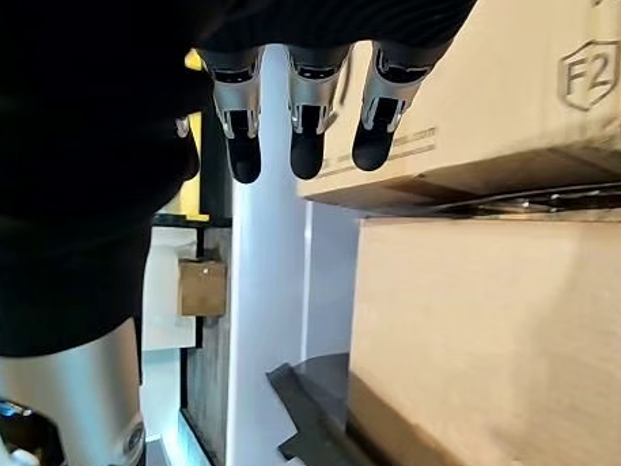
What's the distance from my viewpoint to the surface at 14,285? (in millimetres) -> 63 millimetres
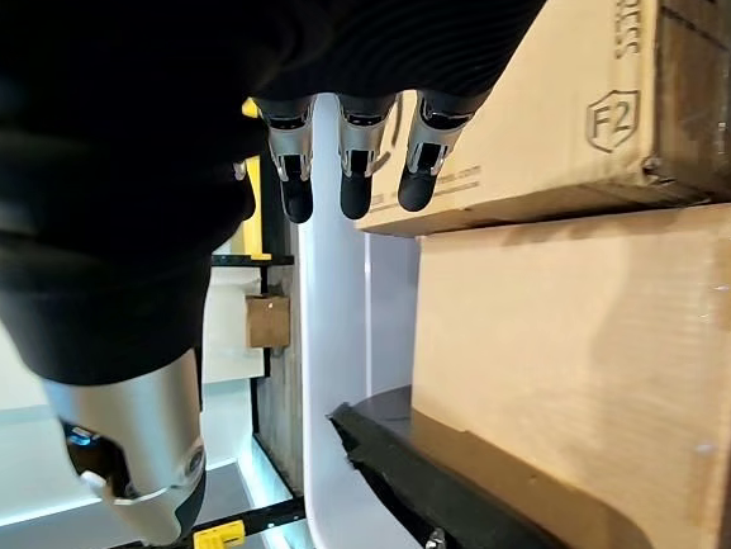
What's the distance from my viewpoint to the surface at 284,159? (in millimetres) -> 152 millimetres
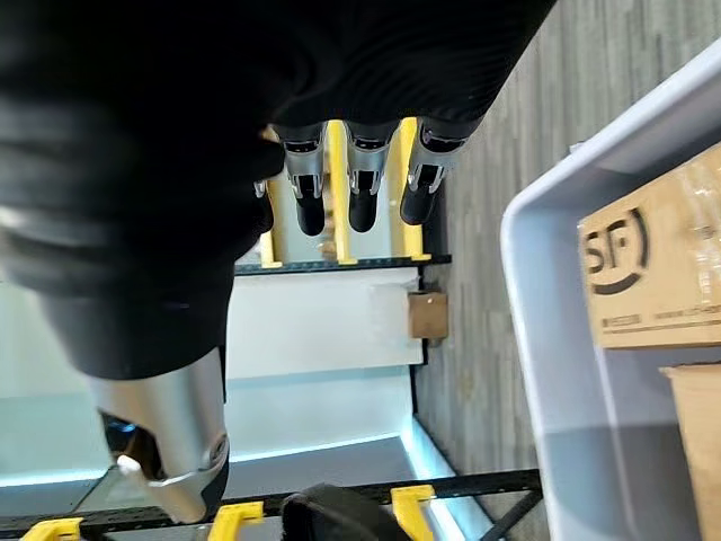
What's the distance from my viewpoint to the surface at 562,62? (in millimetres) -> 951 millimetres
